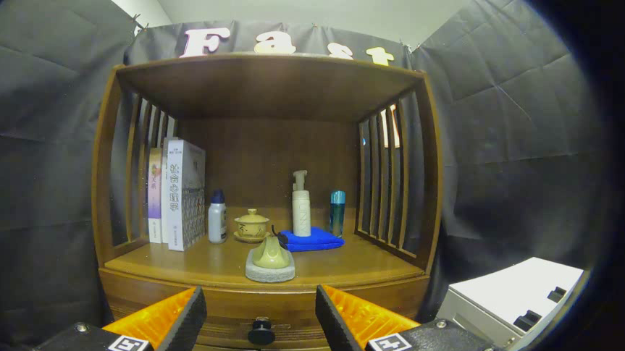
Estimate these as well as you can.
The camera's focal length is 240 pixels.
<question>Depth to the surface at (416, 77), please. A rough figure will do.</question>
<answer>Around 0.37m.</answer>
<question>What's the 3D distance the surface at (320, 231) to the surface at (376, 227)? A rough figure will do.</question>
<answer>Around 0.14m.</answer>
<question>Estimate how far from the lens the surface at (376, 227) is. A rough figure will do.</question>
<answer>Around 0.56m.</answer>
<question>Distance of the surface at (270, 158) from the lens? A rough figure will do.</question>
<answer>Around 0.66m.</answer>
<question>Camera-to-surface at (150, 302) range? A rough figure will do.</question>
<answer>Around 0.25m.</answer>
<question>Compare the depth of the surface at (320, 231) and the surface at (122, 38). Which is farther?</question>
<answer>The surface at (122, 38).</answer>
